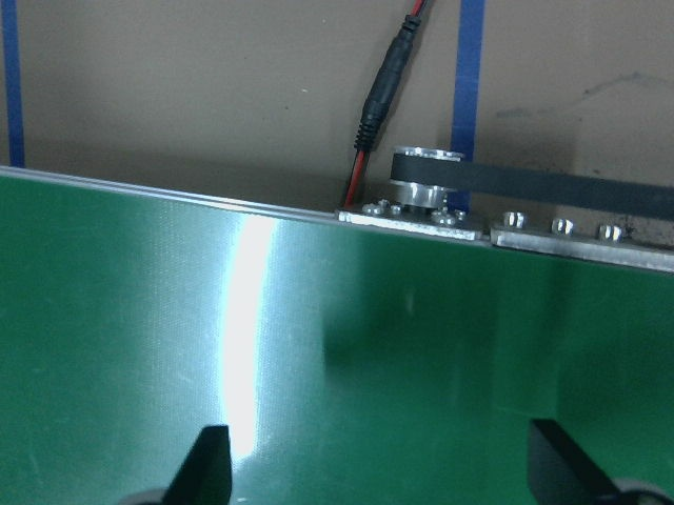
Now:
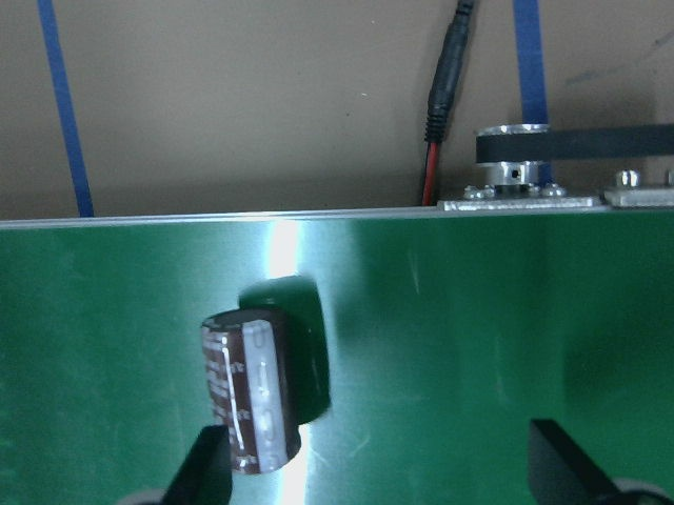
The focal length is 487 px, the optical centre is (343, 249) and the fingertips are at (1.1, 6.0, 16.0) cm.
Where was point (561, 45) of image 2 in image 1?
[498, 78]
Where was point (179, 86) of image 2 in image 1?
[128, 50]
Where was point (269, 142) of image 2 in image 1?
[207, 121]
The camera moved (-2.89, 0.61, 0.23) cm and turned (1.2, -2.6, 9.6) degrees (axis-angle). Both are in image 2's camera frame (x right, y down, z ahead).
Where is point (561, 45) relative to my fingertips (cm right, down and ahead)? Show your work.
Match in image 1: (498, 78)
Lens distortion: small
Corrected for the turn = (498, 78) rotated by (-1.2, 2.6, -9.6) degrees = (491, 62)
Disparity in x = 491 - 561 = -70 px
Pixels from centre = 491 - 343 = 148 px
Depth = (focal length · move right - pixels from centre · move ahead) / disparity = (487 · (-2.89) - 148 · 0.23) / (-70) = (-1407.43 - 34.04) / (-70) = -1441.47 / (-70) = 20.6 cm
Right of the camera = (x - centre x) · depth / focal length = (561 - 343) · 20.6 / 487 = 9.2 cm
Down from the camera = (y - centre y) · depth / focal length = (45 - 249) · 20.6 / 487 = -8.6 cm
From the fingertips = (right, down, depth) - fingertips = (9.2, -8.6, 20.6) - (1.1, 6.0, 16.0) = (8.1, -14.6, 4.6) cm
Would closing now pinch that exact spot? no
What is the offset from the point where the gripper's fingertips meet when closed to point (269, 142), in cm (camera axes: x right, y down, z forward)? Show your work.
Match in image 1: (207, 121)
Lens distortion: small
Corrected for the turn = (207, 121) rotated by (-1.2, 2.6, -9.6) degrees = (213, 155)
Disparity in x = 213 - 269 = -56 px
Pixels from centre = 213 - 343 = -130 px
Depth = (focal length · move right - pixels from centre · move ahead) / disparity = (487 · (-2.89) - (-130) · 0.23) / (-56) = (-1407.43 - (-29.9)) / (-56) = -1377.53 / (-56) = 24.6 cm
Right of the camera = (x - centre x) · depth / focal length = (269 - 343) · 24.6 / 487 = -3.7 cm
Down from the camera = (y - centre y) · depth / focal length = (142 - 249) · 24.6 / 487 = -5.4 cm
From the fingertips = (right, down, depth) - fingertips = (-3.7, -5.4, 24.6) - (1.1, 6.0, 16.0) = (-4.8, -11.4, 8.6) cm
Would closing now pinch that exact spot? no
